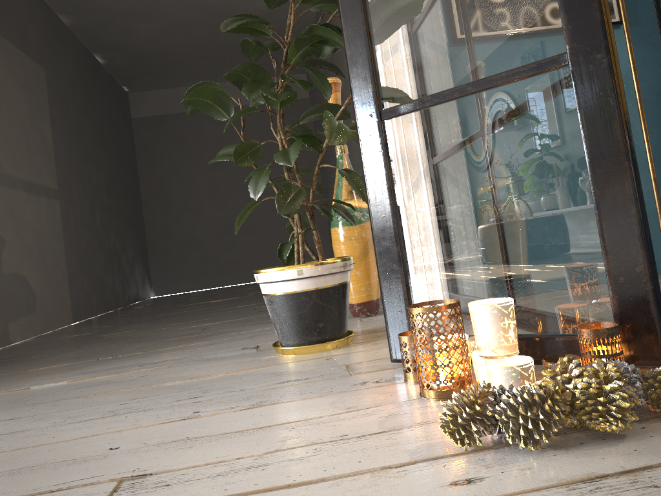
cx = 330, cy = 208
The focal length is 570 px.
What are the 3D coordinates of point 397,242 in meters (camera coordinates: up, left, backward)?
(-0.09, -0.17, -1.48)

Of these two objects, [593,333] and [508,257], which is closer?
[593,333]

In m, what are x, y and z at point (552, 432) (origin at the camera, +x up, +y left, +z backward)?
(-0.32, -0.32, -0.81)

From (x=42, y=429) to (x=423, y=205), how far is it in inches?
42.4

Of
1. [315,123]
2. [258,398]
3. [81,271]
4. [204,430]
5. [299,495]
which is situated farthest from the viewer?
[315,123]

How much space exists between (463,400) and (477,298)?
0.51 metres

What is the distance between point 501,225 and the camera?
4.32ft

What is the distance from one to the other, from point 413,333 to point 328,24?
1192 millimetres

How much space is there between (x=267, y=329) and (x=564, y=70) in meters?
1.88

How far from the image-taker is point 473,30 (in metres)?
1.34

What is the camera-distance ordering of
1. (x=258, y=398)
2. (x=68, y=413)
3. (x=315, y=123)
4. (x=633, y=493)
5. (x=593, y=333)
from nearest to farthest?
1. (x=633, y=493)
2. (x=593, y=333)
3. (x=258, y=398)
4. (x=68, y=413)
5. (x=315, y=123)

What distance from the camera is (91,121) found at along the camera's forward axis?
6.31 meters

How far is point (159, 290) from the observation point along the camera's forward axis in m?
8.20

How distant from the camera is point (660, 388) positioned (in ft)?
2.90

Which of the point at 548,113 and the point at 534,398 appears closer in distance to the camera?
the point at 534,398

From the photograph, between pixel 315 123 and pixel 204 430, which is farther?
pixel 315 123

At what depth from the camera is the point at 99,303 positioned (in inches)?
225

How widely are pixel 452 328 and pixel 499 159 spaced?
0.40 metres

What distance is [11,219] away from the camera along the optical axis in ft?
13.3

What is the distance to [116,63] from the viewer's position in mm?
7159

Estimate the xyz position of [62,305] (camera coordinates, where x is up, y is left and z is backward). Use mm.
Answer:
(-804, 2236, -4773)

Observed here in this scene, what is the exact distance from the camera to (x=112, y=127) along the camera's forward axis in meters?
7.20

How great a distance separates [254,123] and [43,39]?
12.0 ft
